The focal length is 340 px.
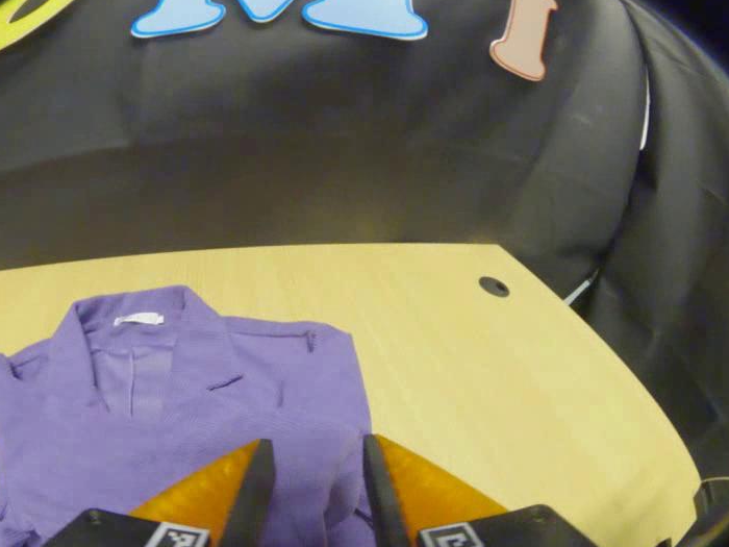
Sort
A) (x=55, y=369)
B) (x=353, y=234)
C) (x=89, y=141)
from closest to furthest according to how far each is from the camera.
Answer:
1. (x=55, y=369)
2. (x=89, y=141)
3. (x=353, y=234)

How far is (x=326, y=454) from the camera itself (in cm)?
19.9

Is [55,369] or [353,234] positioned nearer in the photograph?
[55,369]

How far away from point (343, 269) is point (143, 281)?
283mm

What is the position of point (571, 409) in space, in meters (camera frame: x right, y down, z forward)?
(0.259, 0.175, 0.316)

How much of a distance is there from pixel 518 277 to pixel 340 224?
13.12 inches

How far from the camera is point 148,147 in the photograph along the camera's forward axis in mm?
340

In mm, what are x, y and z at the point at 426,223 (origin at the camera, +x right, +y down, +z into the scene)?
(107, -98, 559)

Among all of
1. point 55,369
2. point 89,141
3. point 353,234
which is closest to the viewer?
point 55,369

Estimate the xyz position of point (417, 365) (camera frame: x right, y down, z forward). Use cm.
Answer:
(5.9, 11.1, 34.5)

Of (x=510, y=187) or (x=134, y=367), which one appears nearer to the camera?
(x=134, y=367)

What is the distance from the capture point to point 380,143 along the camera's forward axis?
0.441 metres

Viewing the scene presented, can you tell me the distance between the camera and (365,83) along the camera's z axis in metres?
0.377

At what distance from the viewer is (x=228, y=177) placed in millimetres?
408

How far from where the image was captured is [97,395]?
0.208m

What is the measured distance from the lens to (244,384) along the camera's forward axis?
26.3 cm

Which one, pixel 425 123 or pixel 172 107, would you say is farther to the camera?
pixel 425 123

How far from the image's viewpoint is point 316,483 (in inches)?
6.83

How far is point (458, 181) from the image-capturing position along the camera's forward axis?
1.703 feet

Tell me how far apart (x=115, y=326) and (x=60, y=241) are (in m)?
0.246

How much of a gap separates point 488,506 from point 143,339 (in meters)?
0.345

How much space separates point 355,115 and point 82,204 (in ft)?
1.356

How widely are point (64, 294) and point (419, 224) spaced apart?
0.567 meters
